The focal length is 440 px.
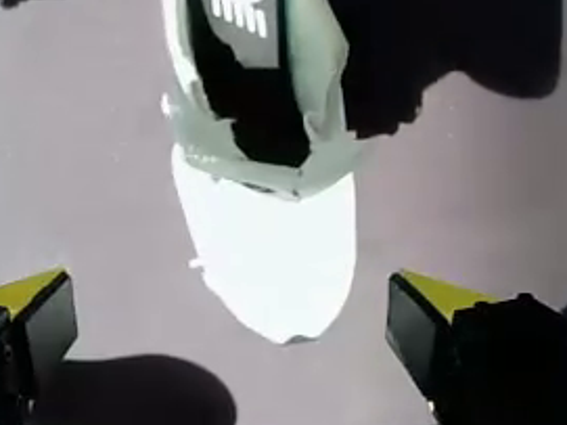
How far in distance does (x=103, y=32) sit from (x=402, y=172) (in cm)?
23.3

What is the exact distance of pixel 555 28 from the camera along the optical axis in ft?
0.942

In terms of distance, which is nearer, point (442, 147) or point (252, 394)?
point (442, 147)

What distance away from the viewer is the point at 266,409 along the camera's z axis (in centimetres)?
34.9

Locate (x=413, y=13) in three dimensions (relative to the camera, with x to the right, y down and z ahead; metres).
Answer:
(0.095, -0.135, 0.279)

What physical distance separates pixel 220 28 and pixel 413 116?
147 millimetres

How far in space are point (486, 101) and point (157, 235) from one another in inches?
10.19

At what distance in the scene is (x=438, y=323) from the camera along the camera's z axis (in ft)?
0.289

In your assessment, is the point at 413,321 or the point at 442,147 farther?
the point at 442,147

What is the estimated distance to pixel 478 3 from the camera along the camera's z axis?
0.279 m

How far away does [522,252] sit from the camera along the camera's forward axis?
0.329m

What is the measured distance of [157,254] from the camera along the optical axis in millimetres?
310

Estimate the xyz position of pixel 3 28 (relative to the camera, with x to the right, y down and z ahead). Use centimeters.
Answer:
(-21.0, -13.0, 26.0)

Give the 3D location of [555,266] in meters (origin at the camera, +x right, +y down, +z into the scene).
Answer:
(0.239, 0.060, 0.336)

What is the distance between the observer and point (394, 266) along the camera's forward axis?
0.322 meters

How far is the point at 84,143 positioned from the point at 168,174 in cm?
6.5

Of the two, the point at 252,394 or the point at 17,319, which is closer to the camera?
the point at 17,319

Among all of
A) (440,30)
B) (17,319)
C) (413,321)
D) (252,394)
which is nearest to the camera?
(17,319)

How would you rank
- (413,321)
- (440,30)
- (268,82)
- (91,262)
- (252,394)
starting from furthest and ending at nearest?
1. (252,394)
2. (91,262)
3. (440,30)
4. (268,82)
5. (413,321)

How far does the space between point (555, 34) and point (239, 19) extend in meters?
0.257

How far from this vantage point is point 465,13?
281 mm

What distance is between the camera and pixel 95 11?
0.264 m

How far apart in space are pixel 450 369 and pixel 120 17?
287mm
